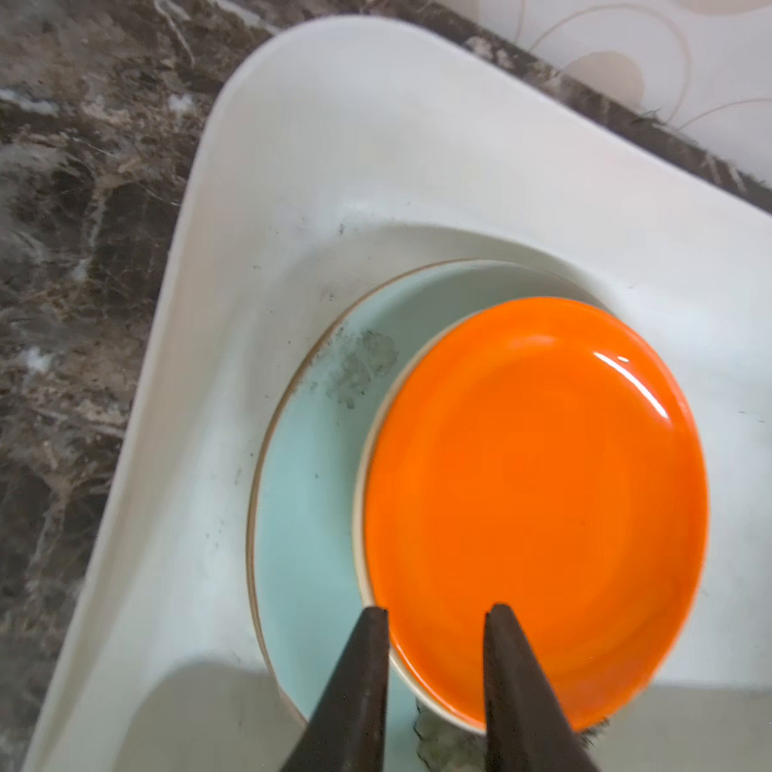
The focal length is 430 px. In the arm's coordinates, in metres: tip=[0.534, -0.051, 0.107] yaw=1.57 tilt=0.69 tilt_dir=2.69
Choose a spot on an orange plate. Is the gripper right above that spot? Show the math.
Orange plate: at (537, 489)
Where the gripper would land: (379, 575)
Gap right in the image ≈ 0.061 m
Gap up in the image ≈ 0.024 m
Image right, in the arm's axes = (cos(yaw), sin(yaw)) = (cos(1.57), sin(1.57)) = (0.001, 1.000)
Image up, in the arm's axes = (-sin(yaw), cos(yaw)) = (-1.000, 0.001)
Move = gap right × image right + gap up × image up = 0.061 × (0.001, 1.000) + 0.024 × (-1.000, 0.001) = (-0.024, 0.061) m
Target = tip + move = (0.534, -0.051) + (-0.024, 0.061) = (0.510, 0.010) m
Distance to move = √((-0.024)² + 0.061²) = 0.066 m
Lined up (within 0.02 m)? 0.066 ≥ 0.02, so no
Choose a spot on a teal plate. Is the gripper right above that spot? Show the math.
Teal plate: at (301, 564)
Where the gripper would land: (379, 575)
Gap right in the image ≈ -0.023 m
Gap up in the image ≈ 0.000 m
Image right, in the arm's axes = (cos(yaw), sin(yaw)) = (cos(1.57), sin(1.57)) = (0.001, 1.000)
Image up, in the arm's axes = (-sin(yaw), cos(yaw)) = (-1.000, 0.001)
Move = gap right × image right + gap up × image up = -0.023 × (0.001, 1.000) + 0.000 × (-1.000, 0.001) = (0.000, -0.023) m
Target = tip + move = (0.534, -0.051) + (0.000, -0.023) = (0.534, -0.074) m
Distance to move = √(0.000² + (-0.023)²) = 0.023 m
Lined up (within 0.02 m)? 0.023 ≥ 0.02, so no
